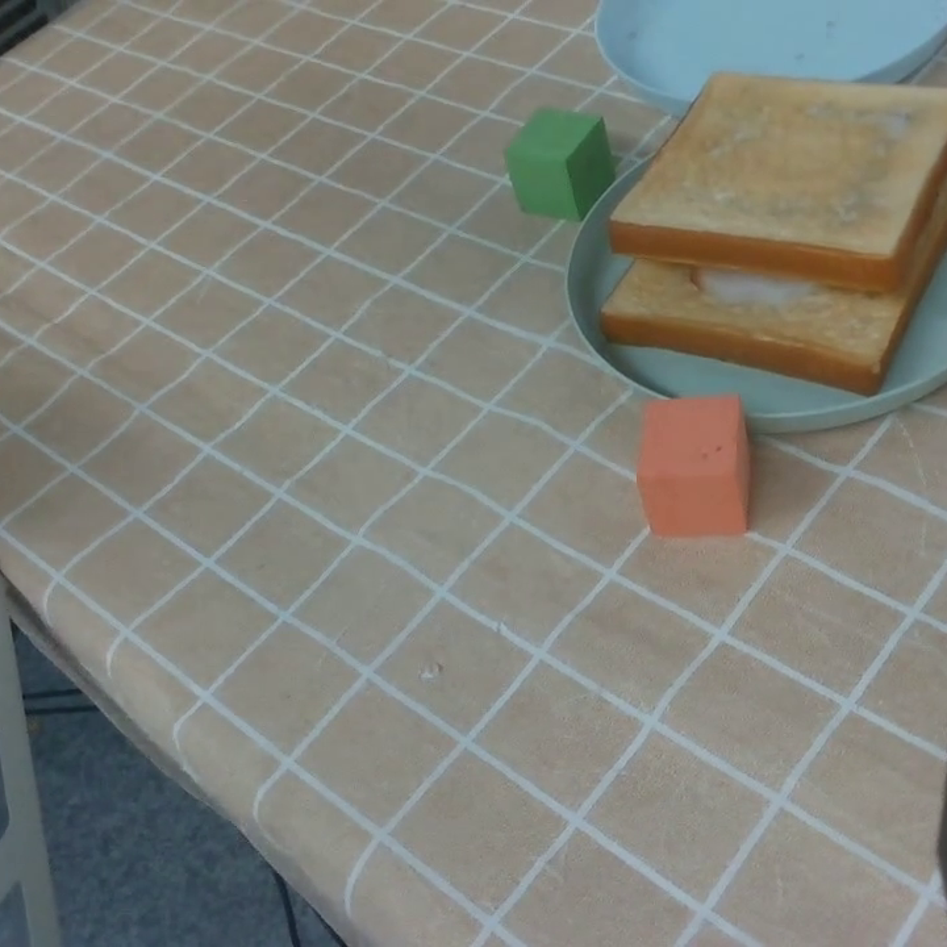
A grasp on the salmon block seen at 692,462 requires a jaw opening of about 1.5 inches.
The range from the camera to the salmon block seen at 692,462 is 16.0 inches.
